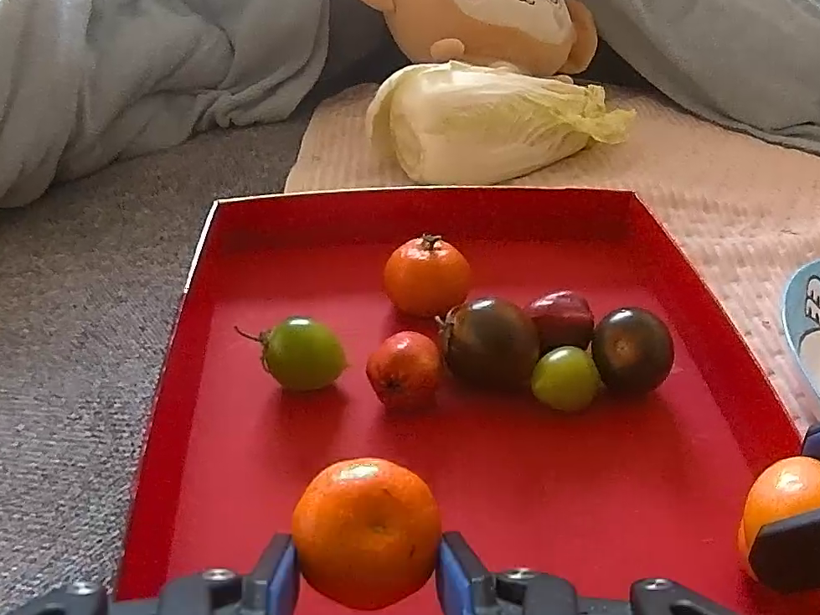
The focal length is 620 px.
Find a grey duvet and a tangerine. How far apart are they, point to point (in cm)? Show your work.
Grey duvet: at (18, 74), depth: about 35.9 cm
Tangerine: at (426, 276), depth: about 27.7 cm
Gap across the image: about 33.2 cm
Depth gap = 35.9 - 27.7 = 8.2 cm
Straight-line distance = sqrt(gap across the image^2 + depth gap^2) = sqrt(33.2^2 + 8.2^2) = 34.2 cm
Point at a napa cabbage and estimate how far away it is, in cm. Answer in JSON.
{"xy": [478, 123], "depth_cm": 35.3}
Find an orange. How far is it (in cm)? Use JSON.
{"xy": [791, 493], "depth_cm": 12.7}
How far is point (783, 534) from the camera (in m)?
0.114
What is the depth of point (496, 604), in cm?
10.8
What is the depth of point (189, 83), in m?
0.481
